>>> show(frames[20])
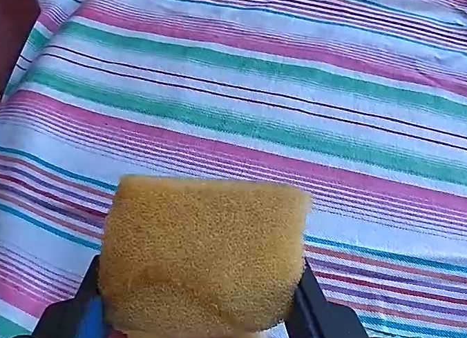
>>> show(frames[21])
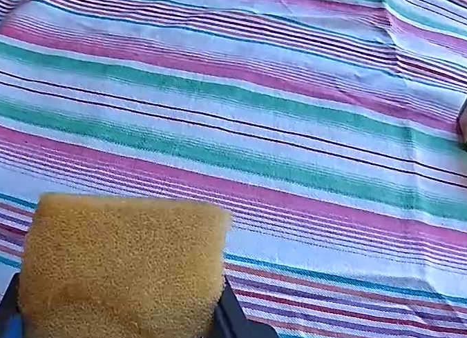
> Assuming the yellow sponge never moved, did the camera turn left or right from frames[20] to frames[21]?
right
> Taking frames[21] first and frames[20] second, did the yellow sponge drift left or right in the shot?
right
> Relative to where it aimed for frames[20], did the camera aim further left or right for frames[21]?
right
